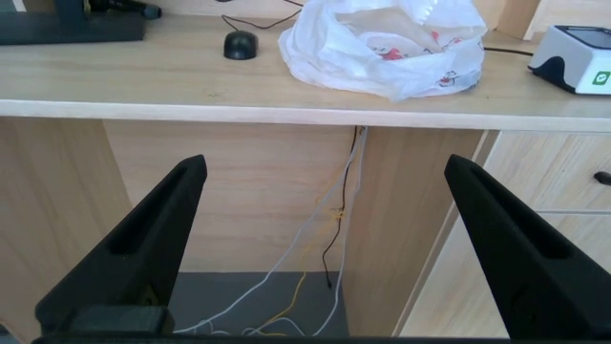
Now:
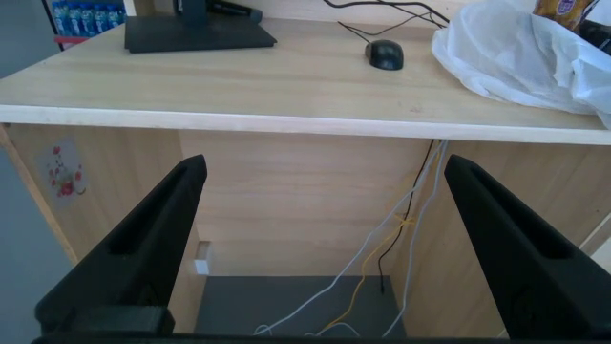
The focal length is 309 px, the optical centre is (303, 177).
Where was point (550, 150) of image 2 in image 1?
[423, 140]
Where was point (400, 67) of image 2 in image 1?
[252, 57]
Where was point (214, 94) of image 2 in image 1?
[20, 82]
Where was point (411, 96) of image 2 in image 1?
[229, 83]
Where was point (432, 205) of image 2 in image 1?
[359, 200]
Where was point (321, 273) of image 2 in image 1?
[269, 268]
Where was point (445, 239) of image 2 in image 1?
[366, 233]
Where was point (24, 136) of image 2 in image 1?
out of view
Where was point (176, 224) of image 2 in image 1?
on the gripper
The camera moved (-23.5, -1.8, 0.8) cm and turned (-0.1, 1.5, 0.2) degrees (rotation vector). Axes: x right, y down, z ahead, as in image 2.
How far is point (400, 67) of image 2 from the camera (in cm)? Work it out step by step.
In image 1: (252, 57)
Lens distortion: small
Corrected for the turn = (252, 57) rotated by (0.1, -1.5, -0.2) degrees = (243, 56)
Disparity in x = 243 − 400 = -157 px
Pixels from centre = 243 − 303 = -60 px
Depth = (focal length × move right − pixels from centre × move ahead) / disparity = (309 × (-23.5) − (-60) × 0.8) / (-157) = (-7261.5 − (-48)) / (-157) = -7213.5 / (-157) = 45.9 cm
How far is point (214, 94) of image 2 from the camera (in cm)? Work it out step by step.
In image 1: (20, 82)
Lens distortion: small
Corrected for the turn = (20, 82) rotated by (0.1, -1.5, -0.2) degrees = (4, 80)
Disparity in x = 4 − 214 = -210 px
Pixels from centre = 4 − 303 = -299 px
Depth = (focal length × move right − pixels from centre × move ahead) / disparity = (309 × (-23.5) − (-299) × 0.8) / (-210) = (-7261.5 − (-239.2)) / (-210) = -7022.3 / (-210) = 33.4 cm
